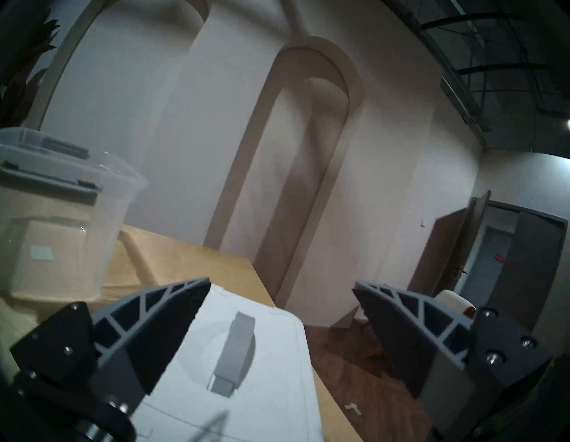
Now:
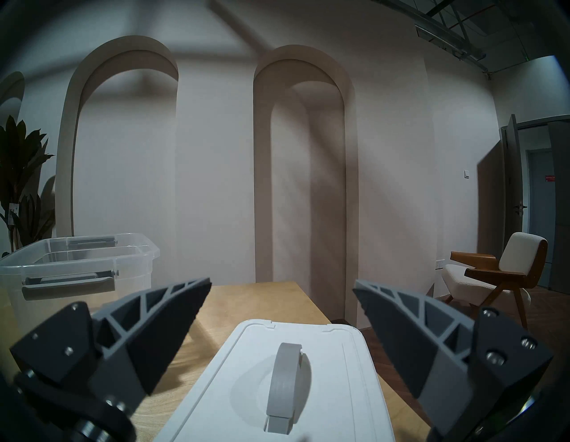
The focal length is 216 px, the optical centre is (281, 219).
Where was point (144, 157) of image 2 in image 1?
[137, 81]
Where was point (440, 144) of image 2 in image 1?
[413, 189]
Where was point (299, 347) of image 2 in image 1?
[253, 320]
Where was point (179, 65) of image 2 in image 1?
[213, 7]
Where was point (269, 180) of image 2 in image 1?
[252, 155]
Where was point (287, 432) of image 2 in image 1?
[228, 396]
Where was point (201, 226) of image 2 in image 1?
[167, 173]
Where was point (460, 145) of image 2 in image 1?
[429, 196]
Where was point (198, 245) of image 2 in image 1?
[157, 191]
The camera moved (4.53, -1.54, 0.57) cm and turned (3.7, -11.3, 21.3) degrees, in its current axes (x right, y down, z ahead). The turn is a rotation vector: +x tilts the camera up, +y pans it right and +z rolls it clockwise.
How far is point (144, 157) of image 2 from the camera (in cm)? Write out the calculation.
In image 1: (137, 81)
Lens distortion: too large to triangulate
Depth by eye ≈ 139.5 cm
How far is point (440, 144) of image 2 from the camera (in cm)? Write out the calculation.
In image 1: (413, 189)
Lens distortion: too large to triangulate
Depth by eye ≈ 207.2 cm
